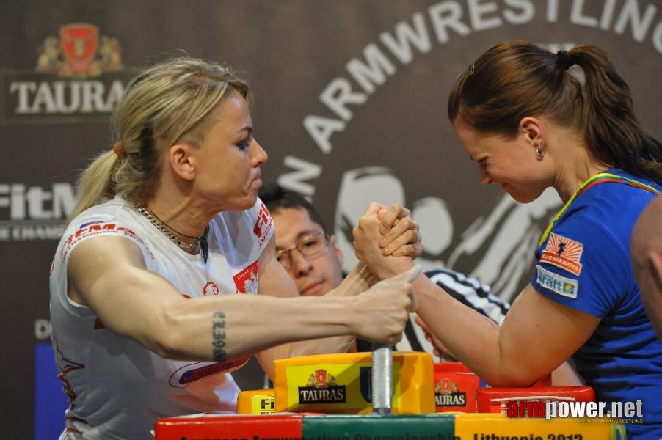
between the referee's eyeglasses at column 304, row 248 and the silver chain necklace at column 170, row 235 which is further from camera The referee's eyeglasses
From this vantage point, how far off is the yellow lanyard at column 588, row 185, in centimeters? 181.2 centimeters
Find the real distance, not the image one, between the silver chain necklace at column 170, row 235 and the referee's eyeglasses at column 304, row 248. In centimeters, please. 79.6 centimeters
